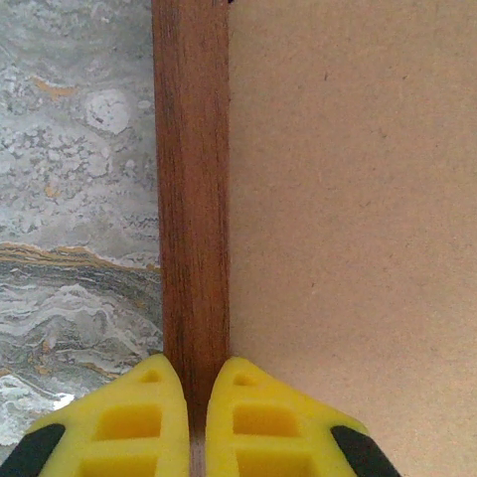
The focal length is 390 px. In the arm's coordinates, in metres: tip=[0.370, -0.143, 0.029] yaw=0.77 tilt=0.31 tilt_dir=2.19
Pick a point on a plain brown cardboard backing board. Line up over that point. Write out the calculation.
Plain brown cardboard backing board: pixel (369, 103)
Where the gripper would land: (195, 364)
Gap right in the picture ≈ 0.041 m
Gap up in the picture ≈ 0.067 m
Picture right, in the arm's axes = (cos(yaw), sin(yaw)) = (cos(0.77), sin(0.77)) = (0.718, 0.696)
Picture up, in the arm's axes = (-sin(yaw), cos(yaw)) = (-0.696, 0.718)
Move = gap right × picture right + gap up × picture up = 0.041 × (0.718, 0.696) + 0.067 × (-0.696, 0.718) = (-0.017, 0.077) m
Goal = tip + move = (0.370, -0.143) + (-0.017, 0.077) = (0.353, -0.066) m
Distance to move = √((-0.017)² + 0.077²) = 0.079 m
Lined up to begin with (within 0.02 m)? 0.079 ≥ 0.02, so no
